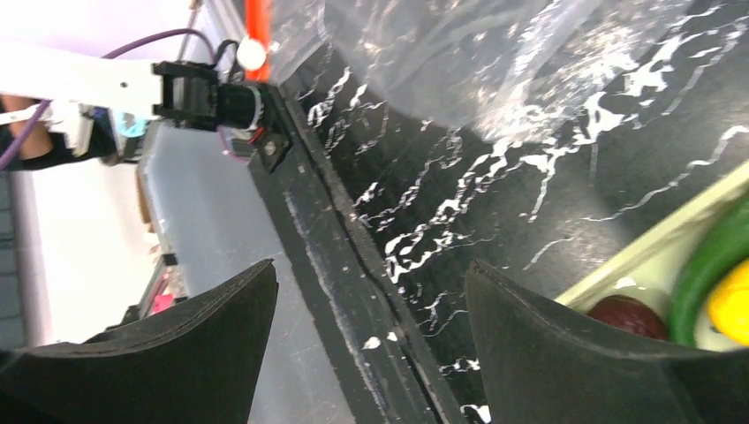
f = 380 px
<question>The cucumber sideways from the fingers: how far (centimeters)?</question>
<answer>18.6 cm to the right</answer>
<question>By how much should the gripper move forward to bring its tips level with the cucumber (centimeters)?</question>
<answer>3.1 cm</answer>
